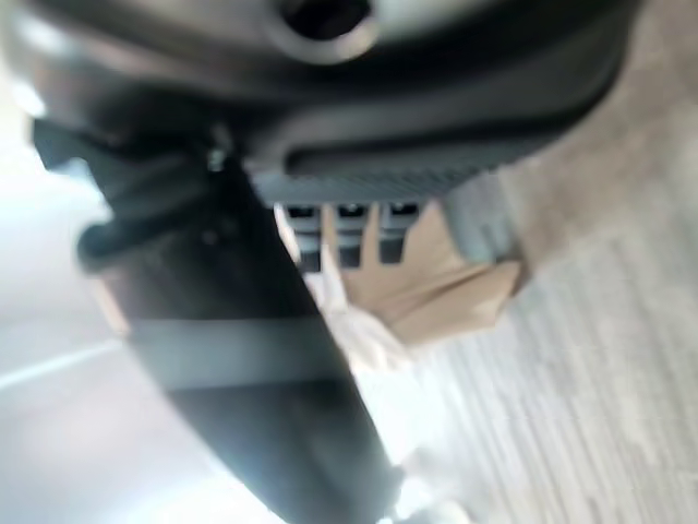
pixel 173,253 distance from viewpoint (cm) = 5.5
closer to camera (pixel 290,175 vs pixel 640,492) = pixel 290,175
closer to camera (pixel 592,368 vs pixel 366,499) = pixel 366,499
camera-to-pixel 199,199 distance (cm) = 5.6
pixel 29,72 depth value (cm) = 4.5
